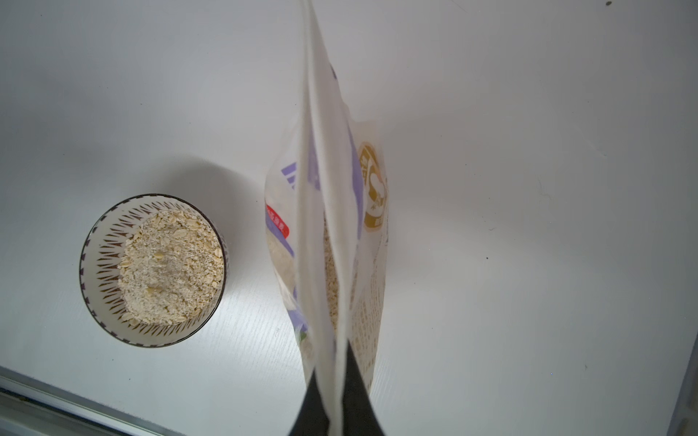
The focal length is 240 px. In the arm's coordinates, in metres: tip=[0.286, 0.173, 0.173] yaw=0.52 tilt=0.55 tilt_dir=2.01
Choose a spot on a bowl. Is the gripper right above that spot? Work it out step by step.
Bowl: at (112, 229)
Where the gripper would land: (333, 280)
Gap right in the image ≈ -0.187 m
Gap up in the image ≈ 0.047 m
Image right, in the arm's axes = (cos(yaw), sin(yaw)) = (cos(0.52), sin(0.52)) = (0.868, 0.497)
Image up, in the arm's axes = (-sin(yaw), cos(yaw)) = (-0.497, 0.868)
Move = gap right × image right + gap up × image up = -0.187 × (0.868, 0.497) + 0.047 × (-0.497, 0.868) = (-0.186, -0.052) m
Target = tip + move = (0.286, 0.173) + (-0.186, -0.052) = (0.100, 0.121) m
Length of the move = √((-0.186)² + (-0.052)²) = 0.193 m
Lined up (within 0.02 m)? 0.193 ≥ 0.02, so no
